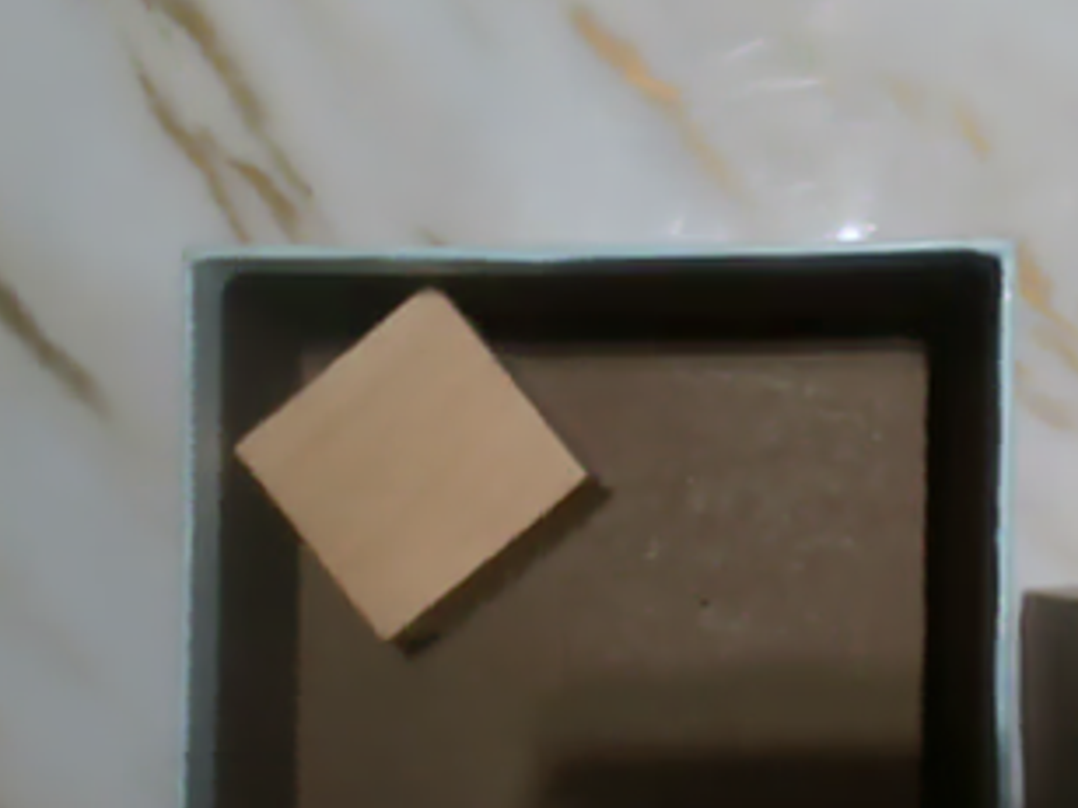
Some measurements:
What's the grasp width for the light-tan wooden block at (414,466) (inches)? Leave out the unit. 1.9
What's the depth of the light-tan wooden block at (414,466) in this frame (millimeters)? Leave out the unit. 298
